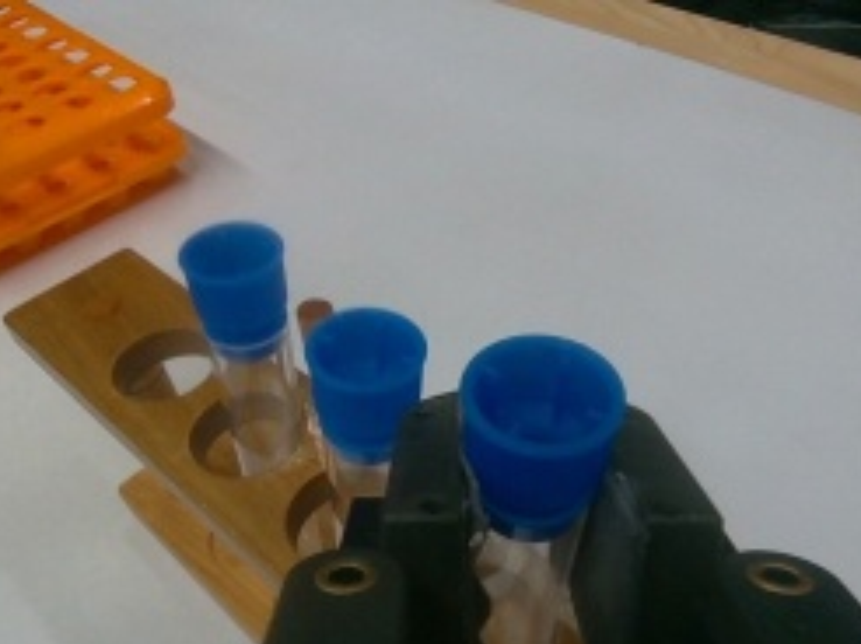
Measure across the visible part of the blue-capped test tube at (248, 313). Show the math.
True size ≈ 4.4 cm
Opposite edges: (223, 226), (289, 455)
Size in pixels = sqrt((289 - 223)^2 + (455 - 226)^2) = 238 px
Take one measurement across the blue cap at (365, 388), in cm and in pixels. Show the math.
True size ≈ 1.8 cm
Opposite edges: (365, 309), (365, 460)
Size in pixels = 460 - 309 = 151 px
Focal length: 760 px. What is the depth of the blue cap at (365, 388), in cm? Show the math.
Depth = focal length * true size / size in pixels = 760 * 1.8 / 151 = 9.1 cm
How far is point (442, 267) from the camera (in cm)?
31.1
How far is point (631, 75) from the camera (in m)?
0.405
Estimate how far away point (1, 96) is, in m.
0.339
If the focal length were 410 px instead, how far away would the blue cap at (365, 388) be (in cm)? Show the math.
Depth = focal length * true size / size in pixels = 410 * 1.8 / 151 = 4.9 cm
